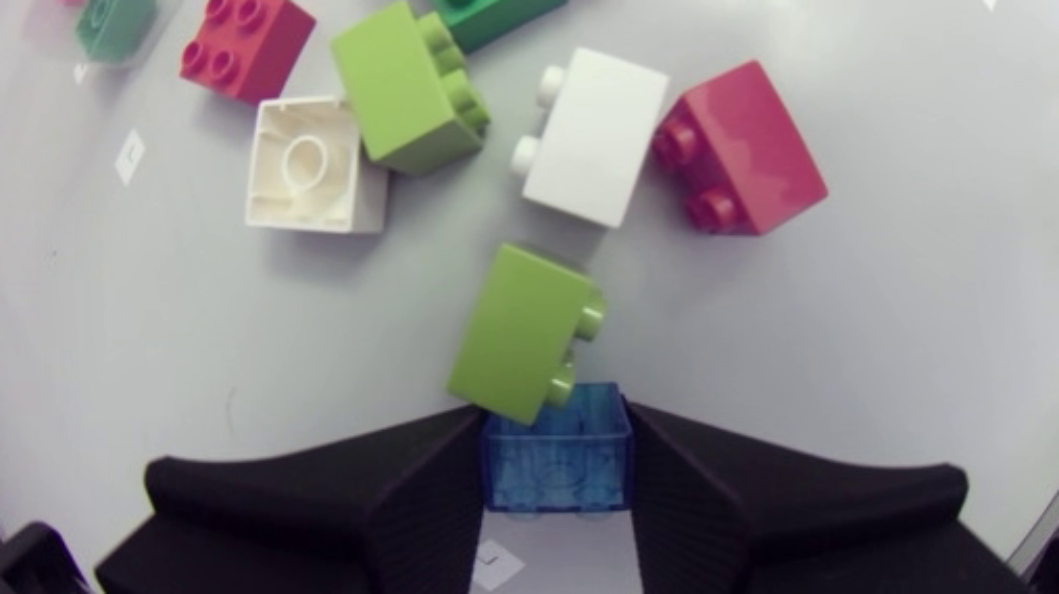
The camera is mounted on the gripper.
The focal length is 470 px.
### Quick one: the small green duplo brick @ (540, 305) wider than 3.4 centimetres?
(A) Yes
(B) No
(B) No

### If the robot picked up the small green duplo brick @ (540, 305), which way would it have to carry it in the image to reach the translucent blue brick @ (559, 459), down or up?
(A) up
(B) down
(B) down

